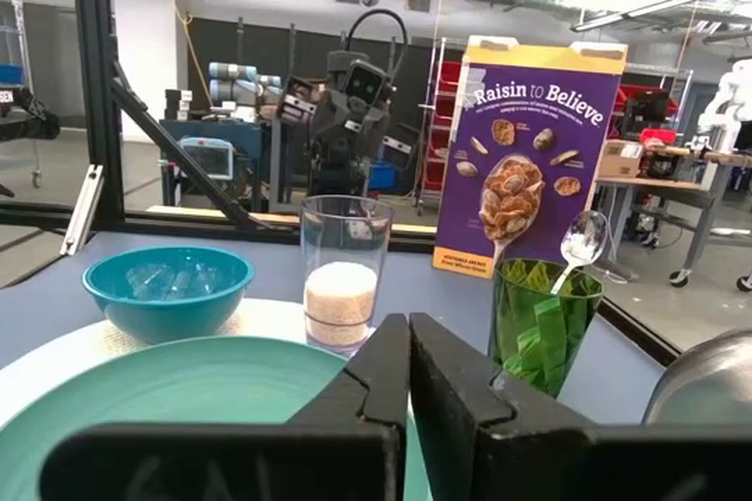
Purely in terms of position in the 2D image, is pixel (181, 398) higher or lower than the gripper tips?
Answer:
lower
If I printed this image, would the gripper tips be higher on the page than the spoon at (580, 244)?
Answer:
no
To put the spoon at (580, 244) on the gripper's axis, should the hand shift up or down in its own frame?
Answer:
down
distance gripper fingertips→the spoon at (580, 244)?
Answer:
13.4 inches
